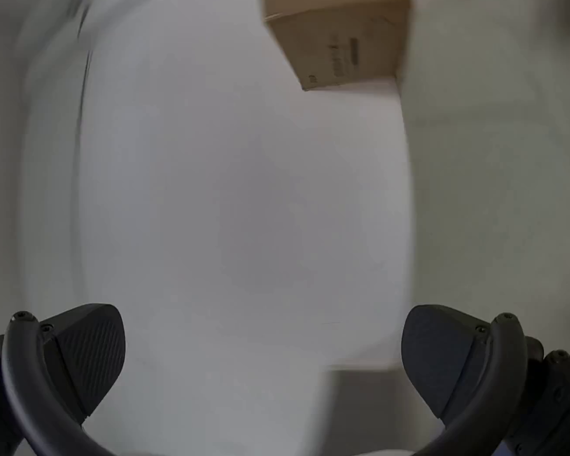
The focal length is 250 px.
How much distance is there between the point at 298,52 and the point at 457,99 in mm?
623

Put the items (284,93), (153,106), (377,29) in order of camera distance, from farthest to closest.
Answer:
(153,106) > (284,93) > (377,29)

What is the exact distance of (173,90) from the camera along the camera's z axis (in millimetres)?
1369

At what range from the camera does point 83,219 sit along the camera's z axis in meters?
1.751

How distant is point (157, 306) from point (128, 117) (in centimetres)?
143.1

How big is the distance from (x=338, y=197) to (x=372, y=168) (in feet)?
0.732

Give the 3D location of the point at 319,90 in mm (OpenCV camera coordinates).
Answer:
(197, -712, 1160)

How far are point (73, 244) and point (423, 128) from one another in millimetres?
2834

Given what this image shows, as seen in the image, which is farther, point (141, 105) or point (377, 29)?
point (141, 105)

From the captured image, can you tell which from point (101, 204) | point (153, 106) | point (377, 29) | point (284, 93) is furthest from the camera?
point (101, 204)

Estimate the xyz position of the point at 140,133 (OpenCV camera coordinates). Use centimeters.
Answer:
(-102.6, -65.0, 147.7)

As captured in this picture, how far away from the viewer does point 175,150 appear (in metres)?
1.417

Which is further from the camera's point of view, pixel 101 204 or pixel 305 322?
pixel 101 204

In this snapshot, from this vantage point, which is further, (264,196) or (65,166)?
(65,166)

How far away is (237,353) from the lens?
1448 millimetres

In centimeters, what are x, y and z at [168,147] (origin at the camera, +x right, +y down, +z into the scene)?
(-75.5, -50.8, 142.9)

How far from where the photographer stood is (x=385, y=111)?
1092mm

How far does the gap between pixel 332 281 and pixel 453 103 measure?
3.220 feet

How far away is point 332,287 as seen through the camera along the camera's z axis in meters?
1.267

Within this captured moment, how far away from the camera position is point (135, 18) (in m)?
1.406

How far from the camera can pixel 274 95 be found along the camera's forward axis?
1.221 meters

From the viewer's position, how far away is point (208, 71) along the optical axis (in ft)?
4.241

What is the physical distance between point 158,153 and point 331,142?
1114 mm
